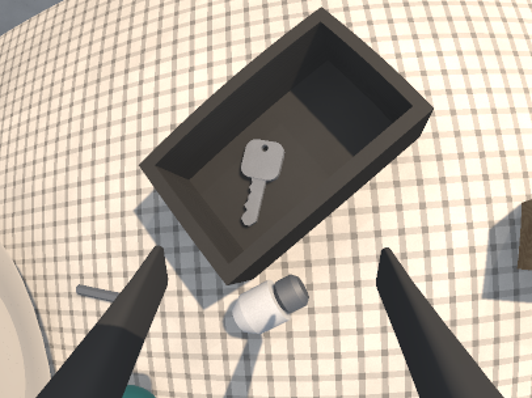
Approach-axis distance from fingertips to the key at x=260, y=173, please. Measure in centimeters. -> 10.5
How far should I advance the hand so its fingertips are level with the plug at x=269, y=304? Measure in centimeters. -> 5.5
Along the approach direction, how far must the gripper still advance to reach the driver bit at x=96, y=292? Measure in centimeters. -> 9.2
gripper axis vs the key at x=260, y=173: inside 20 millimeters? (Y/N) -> Y
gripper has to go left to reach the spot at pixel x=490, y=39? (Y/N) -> N
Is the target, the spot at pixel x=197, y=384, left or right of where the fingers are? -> left
